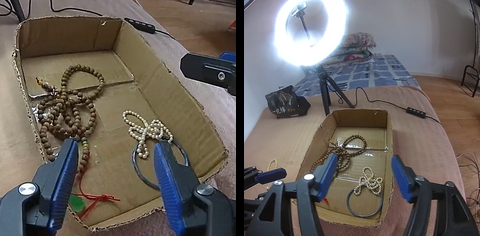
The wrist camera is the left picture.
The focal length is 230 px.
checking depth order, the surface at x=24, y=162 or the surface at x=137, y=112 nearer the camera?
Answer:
The surface at x=24, y=162
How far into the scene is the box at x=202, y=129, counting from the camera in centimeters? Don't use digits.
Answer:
Twenty-five centimetres
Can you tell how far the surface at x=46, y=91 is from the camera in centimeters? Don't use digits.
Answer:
Twenty-seven centimetres
